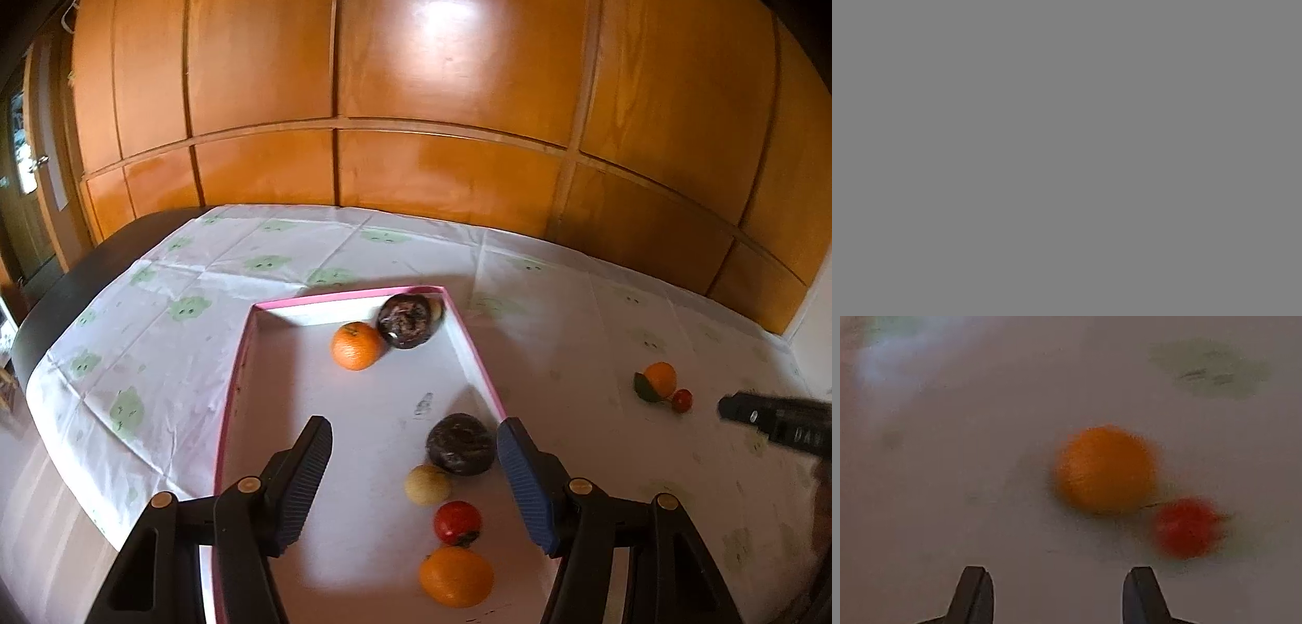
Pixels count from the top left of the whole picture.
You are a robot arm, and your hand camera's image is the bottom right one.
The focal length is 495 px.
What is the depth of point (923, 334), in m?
0.31
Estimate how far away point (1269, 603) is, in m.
0.19
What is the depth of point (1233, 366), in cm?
26.3
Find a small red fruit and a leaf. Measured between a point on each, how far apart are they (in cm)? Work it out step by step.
Small red fruit: pixel (1187, 525), depth ≈ 19.6 cm
Leaf: pixel (1212, 369), depth ≈ 26.4 cm
Gap in the image plane ≈ 8.3 cm
Depth gap = 26.4 - 19.6 = 6.8 cm
Distance = √(gap in the image plane² + depth gap²) = √(8.3² + 6.8²) = 10.7 cm
